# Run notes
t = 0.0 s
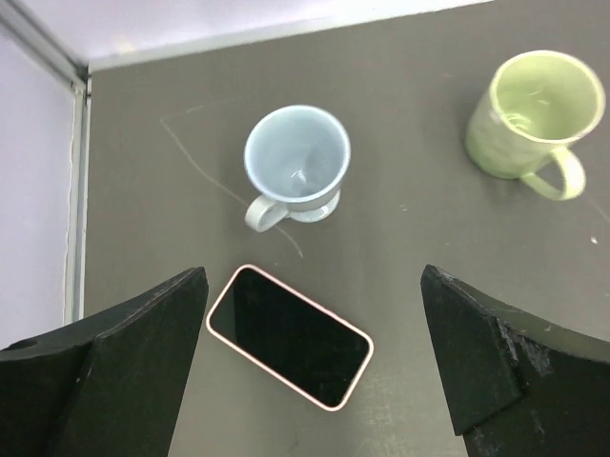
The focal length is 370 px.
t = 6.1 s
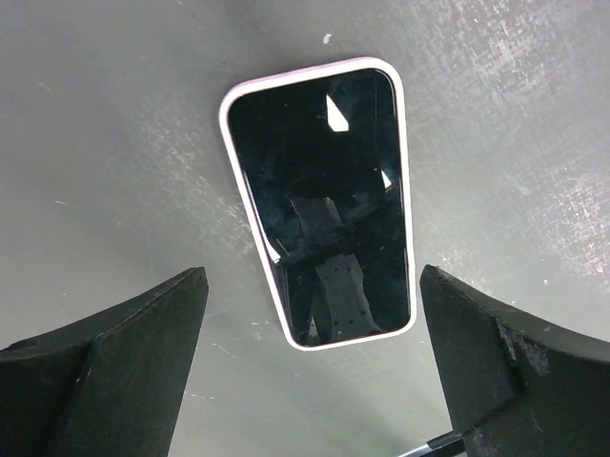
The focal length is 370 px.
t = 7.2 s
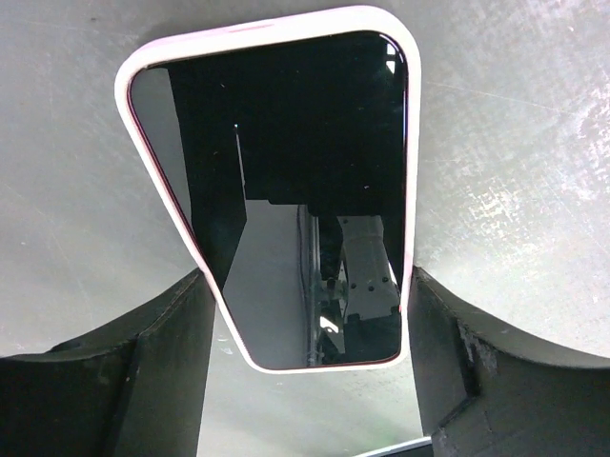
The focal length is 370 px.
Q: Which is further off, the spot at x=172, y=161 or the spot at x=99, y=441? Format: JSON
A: {"estimate": "spot at x=172, y=161"}
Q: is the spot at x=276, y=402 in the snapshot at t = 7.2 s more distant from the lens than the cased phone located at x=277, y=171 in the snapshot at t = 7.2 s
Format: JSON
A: {"estimate": true}
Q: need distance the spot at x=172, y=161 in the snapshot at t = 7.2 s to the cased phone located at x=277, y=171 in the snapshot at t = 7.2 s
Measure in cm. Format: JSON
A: {"estimate_cm": 3.2}
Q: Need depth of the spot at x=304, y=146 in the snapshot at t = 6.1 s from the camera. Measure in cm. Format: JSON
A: {"estimate_cm": 16.5}
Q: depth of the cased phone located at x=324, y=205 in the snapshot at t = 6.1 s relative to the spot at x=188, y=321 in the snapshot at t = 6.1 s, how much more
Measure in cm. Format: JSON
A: {"estimate_cm": 5.2}
